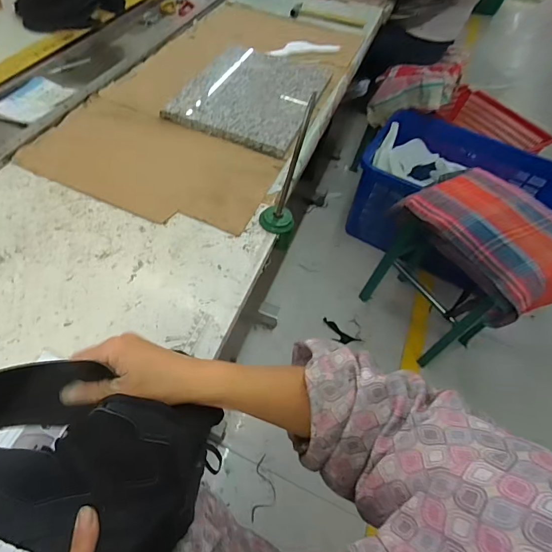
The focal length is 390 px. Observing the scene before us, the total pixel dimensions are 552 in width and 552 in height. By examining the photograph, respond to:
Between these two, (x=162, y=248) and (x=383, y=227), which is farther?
(x=383, y=227)

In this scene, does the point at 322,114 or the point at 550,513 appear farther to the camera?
the point at 322,114

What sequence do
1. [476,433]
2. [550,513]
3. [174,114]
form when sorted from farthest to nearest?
[174,114]
[476,433]
[550,513]

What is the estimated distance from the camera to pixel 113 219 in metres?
0.638

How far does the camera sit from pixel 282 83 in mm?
956

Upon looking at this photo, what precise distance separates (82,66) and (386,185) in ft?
3.375

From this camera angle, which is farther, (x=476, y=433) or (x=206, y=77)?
(x=206, y=77)

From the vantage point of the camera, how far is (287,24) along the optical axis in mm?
1235

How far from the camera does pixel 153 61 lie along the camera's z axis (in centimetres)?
97.2

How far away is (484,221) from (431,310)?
49.3cm

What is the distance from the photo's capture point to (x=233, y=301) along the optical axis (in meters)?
0.589

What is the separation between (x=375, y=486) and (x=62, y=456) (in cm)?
24.1

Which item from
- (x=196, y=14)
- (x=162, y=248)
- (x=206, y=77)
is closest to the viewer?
(x=162, y=248)

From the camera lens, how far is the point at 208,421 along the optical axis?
0.341 metres

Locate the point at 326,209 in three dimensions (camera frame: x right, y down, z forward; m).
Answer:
(0.195, -0.285, 1.744)

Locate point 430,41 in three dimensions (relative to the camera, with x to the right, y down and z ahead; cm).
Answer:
(54.2, -86.3, 157.1)

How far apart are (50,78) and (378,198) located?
1124 mm

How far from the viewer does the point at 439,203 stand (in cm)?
113.5

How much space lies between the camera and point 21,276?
535mm

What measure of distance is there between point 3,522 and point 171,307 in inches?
12.93

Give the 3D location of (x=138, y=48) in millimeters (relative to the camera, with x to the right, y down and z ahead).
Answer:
(-382, -618, 1014)

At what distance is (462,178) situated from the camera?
1.178m

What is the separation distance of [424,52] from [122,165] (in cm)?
139.1
